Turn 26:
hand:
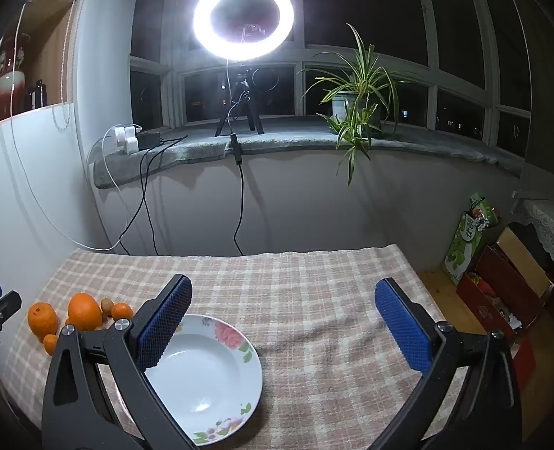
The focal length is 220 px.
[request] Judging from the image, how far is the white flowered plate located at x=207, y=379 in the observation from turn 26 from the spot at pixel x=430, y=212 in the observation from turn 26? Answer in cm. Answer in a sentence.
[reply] The spot at pixel x=430, y=212 in the observation from turn 26 lies at a distance from the white flowered plate located at x=207, y=379 in the observation from turn 26 of about 68.2 centimetres.
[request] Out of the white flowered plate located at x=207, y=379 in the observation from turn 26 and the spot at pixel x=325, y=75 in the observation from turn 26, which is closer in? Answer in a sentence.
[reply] From the camera's viewpoint, the closer of the white flowered plate located at x=207, y=379 in the observation from turn 26 and the spot at pixel x=325, y=75 in the observation from turn 26 is the white flowered plate located at x=207, y=379 in the observation from turn 26.
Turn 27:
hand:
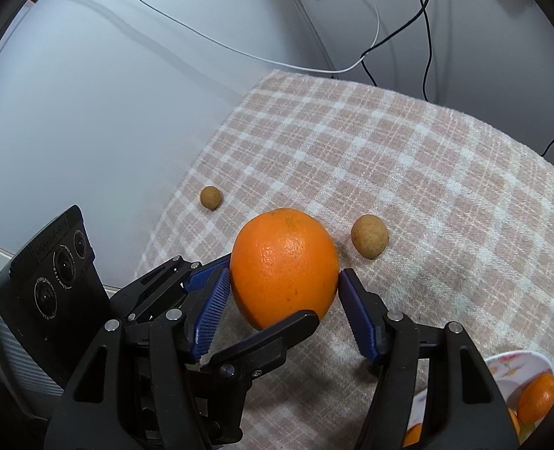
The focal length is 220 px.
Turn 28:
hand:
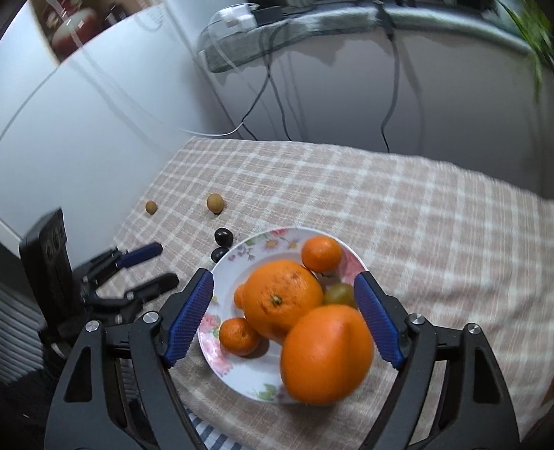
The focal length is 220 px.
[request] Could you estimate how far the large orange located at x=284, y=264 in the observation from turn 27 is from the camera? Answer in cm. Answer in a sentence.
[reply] The distance from the camera to the large orange located at x=284, y=264 in the observation from turn 27 is 10.1 centimetres.
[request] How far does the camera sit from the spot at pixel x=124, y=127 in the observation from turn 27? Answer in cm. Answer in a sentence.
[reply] The spot at pixel x=124, y=127 in the observation from turn 27 has a depth from the camera of 21.9 centimetres.
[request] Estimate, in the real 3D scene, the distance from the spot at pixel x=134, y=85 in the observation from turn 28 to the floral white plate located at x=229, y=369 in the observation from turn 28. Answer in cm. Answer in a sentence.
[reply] The vector from the spot at pixel x=134, y=85 in the observation from turn 28 to the floral white plate located at x=229, y=369 in the observation from turn 28 has a length of 56.9 centimetres.
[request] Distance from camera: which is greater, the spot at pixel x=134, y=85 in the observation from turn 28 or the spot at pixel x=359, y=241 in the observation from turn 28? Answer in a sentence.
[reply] Measured from the camera, the farther of the spot at pixel x=134, y=85 in the observation from turn 28 and the spot at pixel x=359, y=241 in the observation from turn 28 is the spot at pixel x=134, y=85 in the observation from turn 28.
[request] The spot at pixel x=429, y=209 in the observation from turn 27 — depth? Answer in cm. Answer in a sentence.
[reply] The distance between the lens and the spot at pixel x=429, y=209 in the observation from turn 27 is 14.2 centimetres.
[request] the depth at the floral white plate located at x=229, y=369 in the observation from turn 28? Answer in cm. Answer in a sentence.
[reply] The camera depth at the floral white plate located at x=229, y=369 in the observation from turn 28 is 17.7 centimetres.
